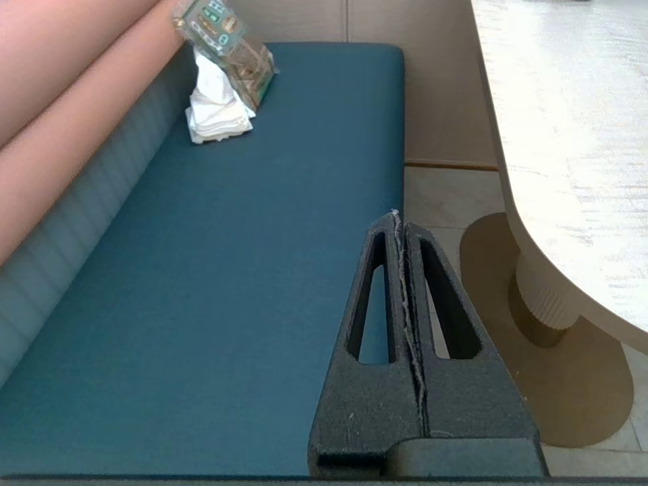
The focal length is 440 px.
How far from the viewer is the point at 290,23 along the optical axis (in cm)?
139.5

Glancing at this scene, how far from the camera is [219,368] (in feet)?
2.03

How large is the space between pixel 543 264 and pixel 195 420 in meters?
0.47

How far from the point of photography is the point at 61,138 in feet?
2.12

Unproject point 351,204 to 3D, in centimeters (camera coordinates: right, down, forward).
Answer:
(5.4, -7.5, 84.3)

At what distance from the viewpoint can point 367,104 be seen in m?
1.10

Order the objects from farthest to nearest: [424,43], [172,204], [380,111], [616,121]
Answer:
[424,43], [380,111], [172,204], [616,121]

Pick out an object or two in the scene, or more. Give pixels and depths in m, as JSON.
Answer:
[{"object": "bench", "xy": [194, 270], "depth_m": 0.750}]

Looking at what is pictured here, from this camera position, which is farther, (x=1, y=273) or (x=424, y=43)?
(x=424, y=43)

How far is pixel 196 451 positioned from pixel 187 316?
0.21 meters

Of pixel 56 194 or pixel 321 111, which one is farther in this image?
pixel 321 111

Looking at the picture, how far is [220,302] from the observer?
0.70 meters

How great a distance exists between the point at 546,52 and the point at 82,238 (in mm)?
795

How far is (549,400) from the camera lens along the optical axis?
1.02 meters

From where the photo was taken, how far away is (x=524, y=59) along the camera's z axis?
55.1 centimetres

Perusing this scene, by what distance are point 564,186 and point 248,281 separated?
19.65 inches

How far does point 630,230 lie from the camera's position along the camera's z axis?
0.34 m

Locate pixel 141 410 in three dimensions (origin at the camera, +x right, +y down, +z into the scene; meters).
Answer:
(-0.238, 0.220, 0.584)
